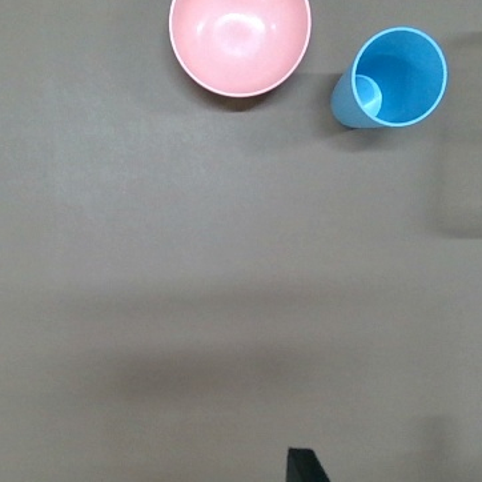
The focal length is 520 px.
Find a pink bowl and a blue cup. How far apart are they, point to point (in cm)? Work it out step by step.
Pink bowl: pixel (240, 8), depth ≈ 52.2 cm
Blue cup: pixel (393, 83), depth ≈ 52.0 cm
Gap across the image ≈ 17.3 cm
Depth gap = 52.2 - 52.0 = 0.2 cm
Distance = √(gap across the image² + depth gap²) = √(17.3² + 0.2²) = 17.3 cm
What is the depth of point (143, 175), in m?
0.559
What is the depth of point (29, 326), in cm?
57.9
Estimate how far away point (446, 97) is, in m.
0.551
